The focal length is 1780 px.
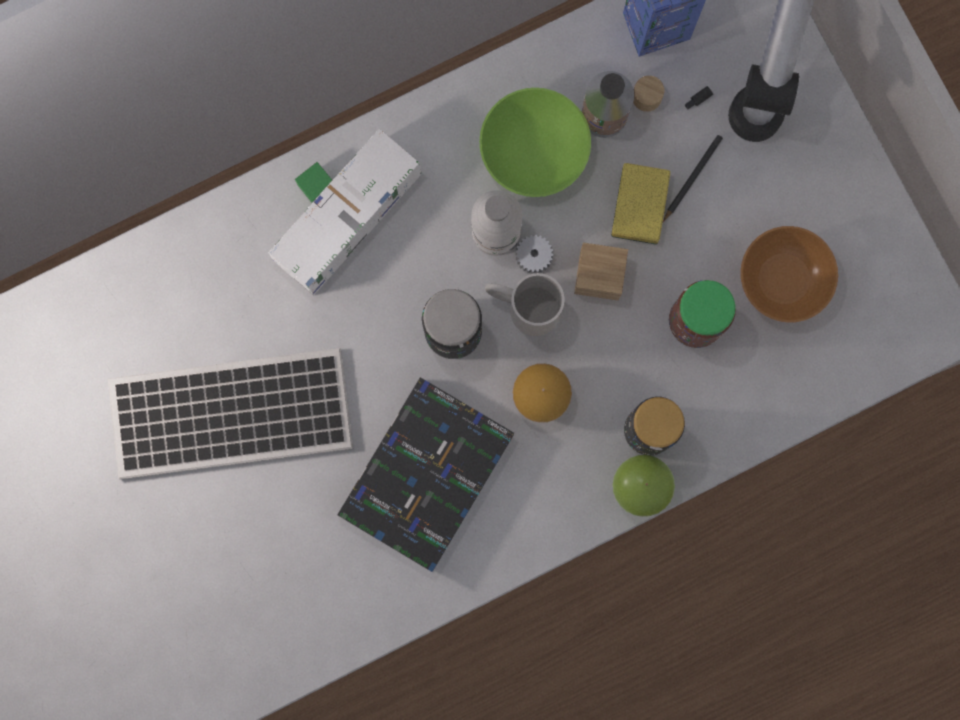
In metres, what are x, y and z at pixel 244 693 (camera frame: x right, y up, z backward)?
(-0.298, -0.422, -2.255)

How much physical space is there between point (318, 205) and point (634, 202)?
0.406 meters

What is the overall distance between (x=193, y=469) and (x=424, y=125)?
0.538m

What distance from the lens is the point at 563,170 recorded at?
7.608 feet

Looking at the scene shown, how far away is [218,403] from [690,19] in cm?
77.2

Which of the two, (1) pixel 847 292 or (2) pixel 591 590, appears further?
(2) pixel 591 590

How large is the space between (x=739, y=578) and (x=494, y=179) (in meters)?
1.150

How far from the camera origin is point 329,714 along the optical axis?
10.251 feet

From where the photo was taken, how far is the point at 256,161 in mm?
3237

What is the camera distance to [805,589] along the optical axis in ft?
10.331

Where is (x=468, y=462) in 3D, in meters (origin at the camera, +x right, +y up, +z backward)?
(-0.015, -0.130, -2.255)

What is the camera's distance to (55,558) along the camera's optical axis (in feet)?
7.461

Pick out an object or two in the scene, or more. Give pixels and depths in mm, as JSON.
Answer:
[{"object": "bowl", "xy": [789, 274], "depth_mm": 2311}]

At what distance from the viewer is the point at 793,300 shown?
2.307 m

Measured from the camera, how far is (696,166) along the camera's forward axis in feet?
7.631

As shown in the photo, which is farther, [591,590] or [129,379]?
[591,590]

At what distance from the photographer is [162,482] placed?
89.97 inches
